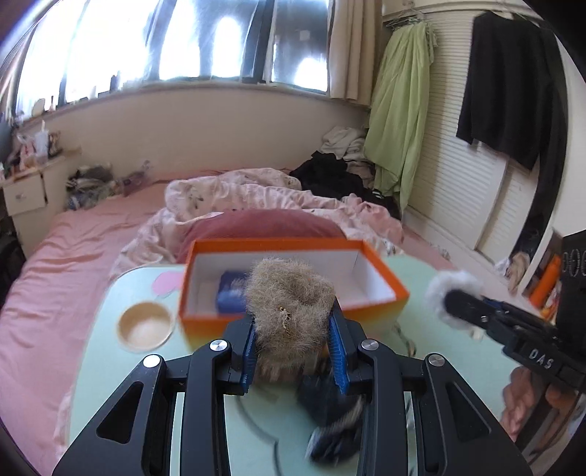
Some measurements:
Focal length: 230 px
### Estimate the true distance between the point at (192, 196) and the point at (221, 163). Measure in m. Answer in JSON.
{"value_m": 0.655}

### Distance to the point at (273, 75) exceeds distance to the point at (290, 372) by how much (m)? Answer in JSON.
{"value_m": 0.914}

### i need the depth for the point at (221, 163)
Measure in m. Answer in JSON.
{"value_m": 1.201}

